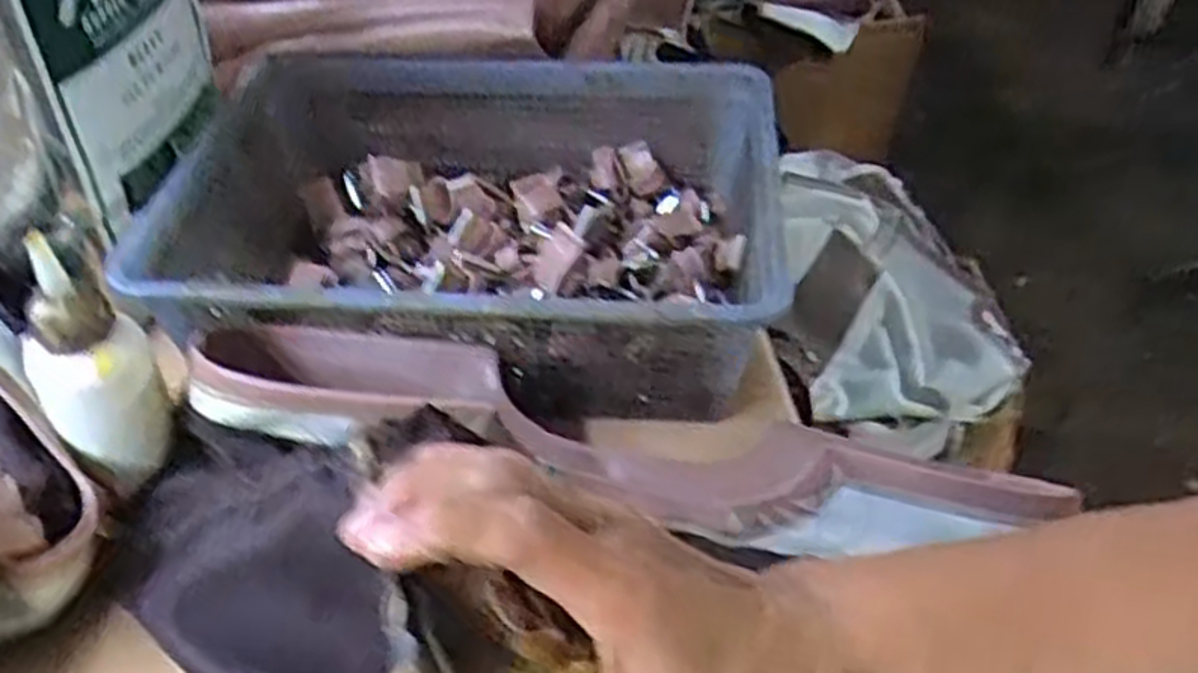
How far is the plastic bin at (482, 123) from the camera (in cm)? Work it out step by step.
Edge pixels: (108, 265), (791, 278)
Physical span ≈ 36.5 cm
Apparent span = √((791 − 108)² + (278 − 265)²) = 683 px
Focal length ≈ 1040 px
Depth = focal length × physical span / apparent span = 1040 × 36.5 / 683 = 55.6 cm
